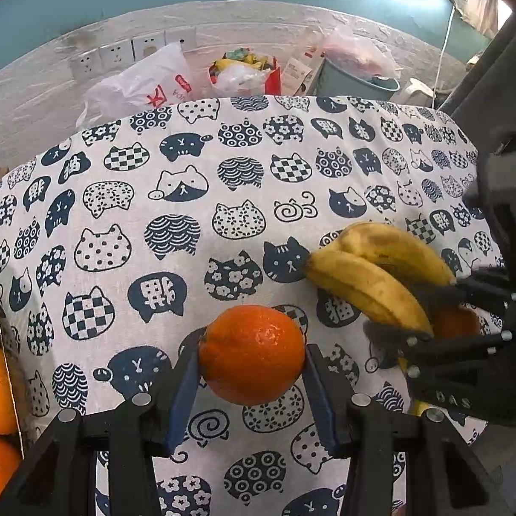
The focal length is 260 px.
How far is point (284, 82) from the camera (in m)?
0.596
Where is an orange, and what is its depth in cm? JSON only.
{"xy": [252, 353], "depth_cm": 9.9}
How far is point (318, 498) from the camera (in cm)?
12.6
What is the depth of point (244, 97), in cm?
22.0
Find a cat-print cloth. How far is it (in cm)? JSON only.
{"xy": [174, 199], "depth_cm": 19.1}
